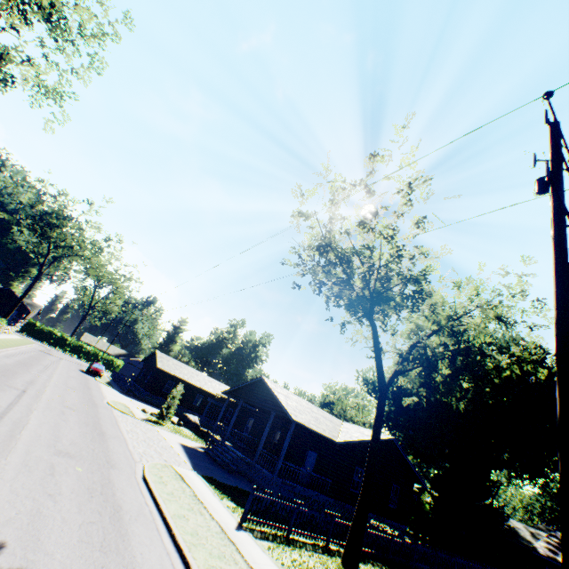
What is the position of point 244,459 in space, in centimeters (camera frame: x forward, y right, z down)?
(1988, -276, 1220)

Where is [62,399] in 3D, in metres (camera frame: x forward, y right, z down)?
(17.38, -13.55, 7.03)

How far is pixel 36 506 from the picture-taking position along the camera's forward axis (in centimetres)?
635

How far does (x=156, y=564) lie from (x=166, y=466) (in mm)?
7916

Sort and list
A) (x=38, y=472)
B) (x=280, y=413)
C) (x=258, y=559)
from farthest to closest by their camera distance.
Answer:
1. (x=280, y=413)
2. (x=258, y=559)
3. (x=38, y=472)

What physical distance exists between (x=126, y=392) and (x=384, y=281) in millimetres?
37593

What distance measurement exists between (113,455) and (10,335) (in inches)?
1675

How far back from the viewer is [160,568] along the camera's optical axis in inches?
246

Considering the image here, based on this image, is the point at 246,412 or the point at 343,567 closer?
the point at 343,567

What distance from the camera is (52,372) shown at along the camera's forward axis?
84.4 feet

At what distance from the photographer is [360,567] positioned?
1230 cm

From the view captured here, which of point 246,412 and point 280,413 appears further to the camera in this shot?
point 246,412

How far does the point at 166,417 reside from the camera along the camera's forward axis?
84.8ft

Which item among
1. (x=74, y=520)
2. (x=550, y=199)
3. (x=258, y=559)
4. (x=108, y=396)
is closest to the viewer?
(x=550, y=199)

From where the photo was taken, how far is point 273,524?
38.3 ft

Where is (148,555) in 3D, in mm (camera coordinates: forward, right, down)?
(6512, -3103, 6196)

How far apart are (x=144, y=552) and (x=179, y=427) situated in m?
25.0

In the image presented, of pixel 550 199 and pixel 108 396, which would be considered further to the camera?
pixel 108 396

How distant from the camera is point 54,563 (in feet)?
16.6

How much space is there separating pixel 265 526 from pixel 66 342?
6673 cm

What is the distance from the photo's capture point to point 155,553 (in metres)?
6.69

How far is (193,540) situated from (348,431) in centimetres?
1826

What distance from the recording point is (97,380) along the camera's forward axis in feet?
116
